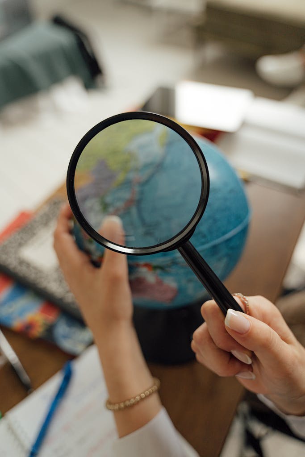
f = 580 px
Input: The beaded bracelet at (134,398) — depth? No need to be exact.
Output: 0.62 m
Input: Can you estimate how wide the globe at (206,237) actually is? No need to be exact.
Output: 0.20 m
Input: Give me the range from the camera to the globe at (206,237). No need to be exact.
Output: 0.62 m
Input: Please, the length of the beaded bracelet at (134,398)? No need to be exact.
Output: 0.06 m
